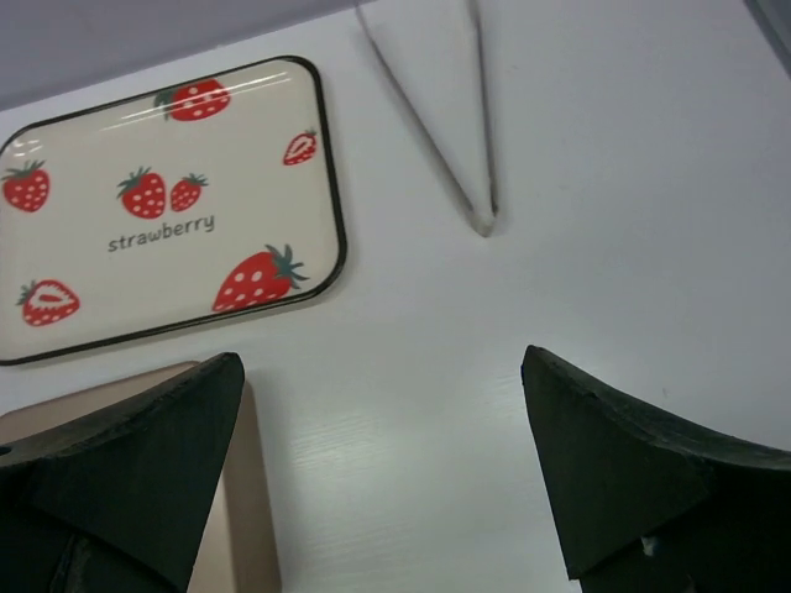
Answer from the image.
Estimate how far the strawberry-print tray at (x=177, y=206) sits to the left or right of the gripper tips.

Left by 8.1 inches

In gripper-forward terms, how far away is the strawberry-print tray from the tips?

11.4 inches

